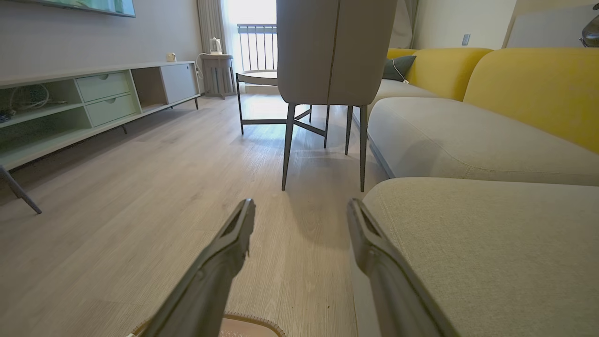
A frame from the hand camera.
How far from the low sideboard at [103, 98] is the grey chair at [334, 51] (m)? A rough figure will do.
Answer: 1.5
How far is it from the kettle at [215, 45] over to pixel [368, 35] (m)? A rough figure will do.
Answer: 3.0
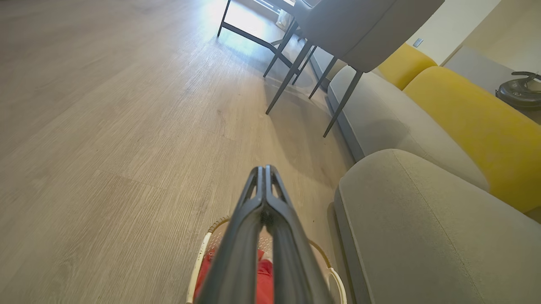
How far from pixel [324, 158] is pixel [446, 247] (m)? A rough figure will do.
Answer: 0.7
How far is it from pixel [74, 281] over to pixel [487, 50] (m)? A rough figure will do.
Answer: 3.1
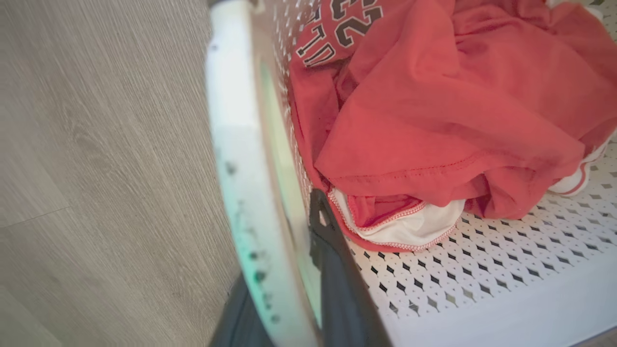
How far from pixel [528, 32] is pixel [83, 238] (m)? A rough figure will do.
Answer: 0.6
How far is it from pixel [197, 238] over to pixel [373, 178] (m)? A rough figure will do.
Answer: 0.3
